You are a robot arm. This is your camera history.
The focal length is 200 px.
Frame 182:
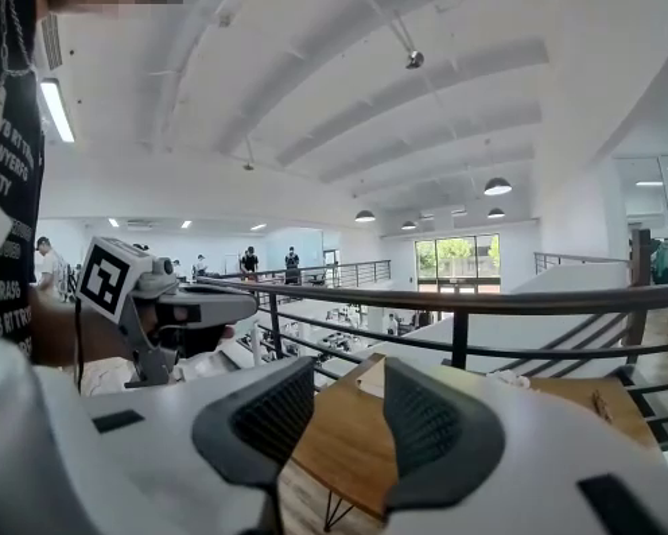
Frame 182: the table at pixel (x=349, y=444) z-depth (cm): 43
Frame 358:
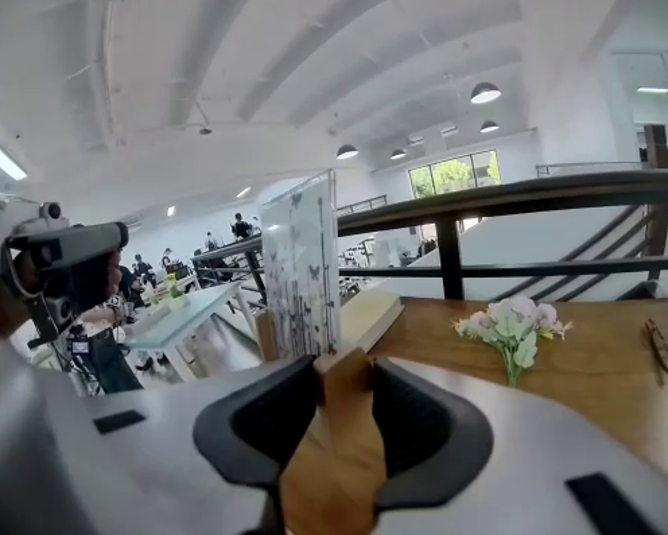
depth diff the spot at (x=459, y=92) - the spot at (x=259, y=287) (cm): 201
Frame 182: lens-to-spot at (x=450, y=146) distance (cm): 380
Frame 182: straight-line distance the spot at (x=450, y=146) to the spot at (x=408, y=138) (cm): 104
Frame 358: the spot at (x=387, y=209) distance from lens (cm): 62
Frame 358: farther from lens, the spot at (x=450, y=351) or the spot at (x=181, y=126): spot at (x=181, y=126)
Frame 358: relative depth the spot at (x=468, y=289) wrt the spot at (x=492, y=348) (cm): 163
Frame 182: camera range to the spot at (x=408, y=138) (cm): 384
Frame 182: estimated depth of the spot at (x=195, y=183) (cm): 363
